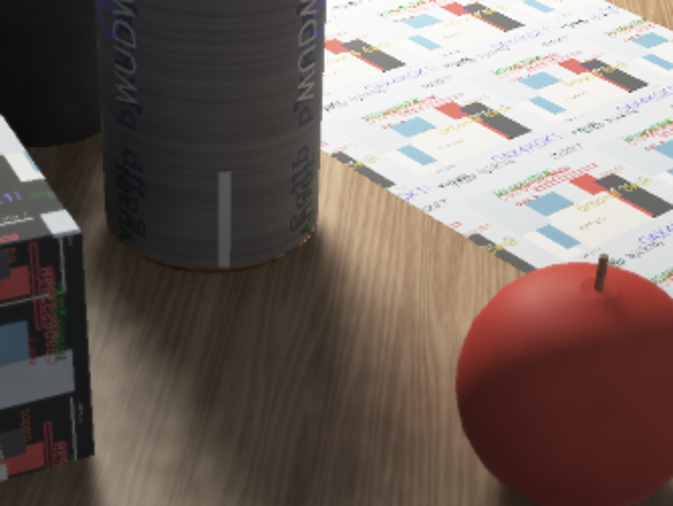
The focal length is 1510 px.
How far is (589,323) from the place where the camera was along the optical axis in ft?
1.267

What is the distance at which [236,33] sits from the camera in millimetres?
464

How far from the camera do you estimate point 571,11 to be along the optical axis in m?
0.720

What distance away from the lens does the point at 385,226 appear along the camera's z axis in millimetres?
544

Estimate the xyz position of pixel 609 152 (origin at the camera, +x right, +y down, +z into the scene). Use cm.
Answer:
(10.9, -4.0, 60.0)

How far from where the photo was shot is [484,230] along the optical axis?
0.545m

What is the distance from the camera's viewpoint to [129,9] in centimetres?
46.7

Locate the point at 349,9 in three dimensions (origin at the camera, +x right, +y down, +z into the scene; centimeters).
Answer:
(0.6, -11.3, 70.8)

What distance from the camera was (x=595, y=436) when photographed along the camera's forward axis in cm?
38.1

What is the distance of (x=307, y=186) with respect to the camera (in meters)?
0.514

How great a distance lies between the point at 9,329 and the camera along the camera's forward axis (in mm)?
396
